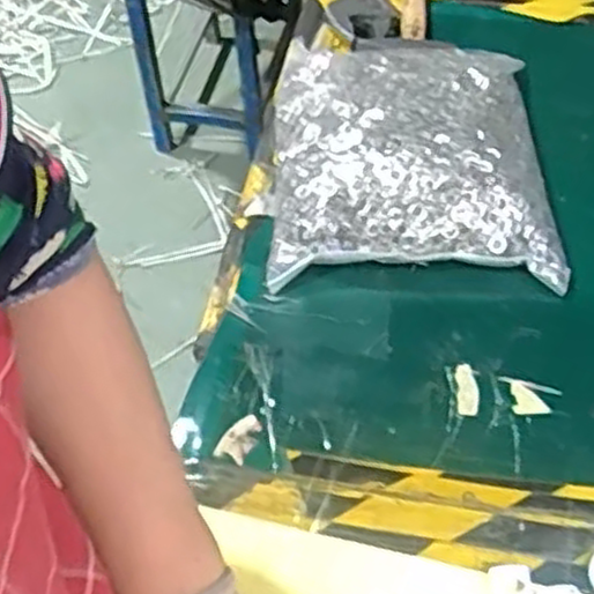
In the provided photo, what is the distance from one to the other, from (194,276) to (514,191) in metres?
0.942

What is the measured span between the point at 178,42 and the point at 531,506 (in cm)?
163.9

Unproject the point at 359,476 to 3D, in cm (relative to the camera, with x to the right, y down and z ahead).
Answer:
(4.3, 12.2, 59.7)

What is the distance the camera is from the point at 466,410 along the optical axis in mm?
628

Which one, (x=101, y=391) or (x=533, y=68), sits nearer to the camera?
(x=101, y=391)

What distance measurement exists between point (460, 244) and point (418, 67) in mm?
198

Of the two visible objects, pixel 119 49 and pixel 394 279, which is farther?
pixel 119 49

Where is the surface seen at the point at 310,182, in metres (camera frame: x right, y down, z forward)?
(0.011, -0.093, 0.694)

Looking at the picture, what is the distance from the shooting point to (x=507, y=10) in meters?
0.886

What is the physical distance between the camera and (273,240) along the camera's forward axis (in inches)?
27.47

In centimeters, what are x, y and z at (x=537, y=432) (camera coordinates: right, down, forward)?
(17.2, 9.7, 61.7)

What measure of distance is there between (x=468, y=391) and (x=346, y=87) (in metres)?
0.299

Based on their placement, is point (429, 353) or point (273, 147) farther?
point (273, 147)

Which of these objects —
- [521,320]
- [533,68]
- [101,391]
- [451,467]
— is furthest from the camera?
[533,68]

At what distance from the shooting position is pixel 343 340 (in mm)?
661

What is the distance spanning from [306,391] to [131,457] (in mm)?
218

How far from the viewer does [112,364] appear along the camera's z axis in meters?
0.433

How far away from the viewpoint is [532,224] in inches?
26.61

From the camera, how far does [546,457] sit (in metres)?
0.604

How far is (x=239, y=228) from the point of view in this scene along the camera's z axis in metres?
0.734

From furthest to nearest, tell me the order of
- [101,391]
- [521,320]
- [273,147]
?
[273,147] → [521,320] → [101,391]

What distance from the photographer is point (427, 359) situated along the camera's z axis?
2.132 ft

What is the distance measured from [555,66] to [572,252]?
0.248m
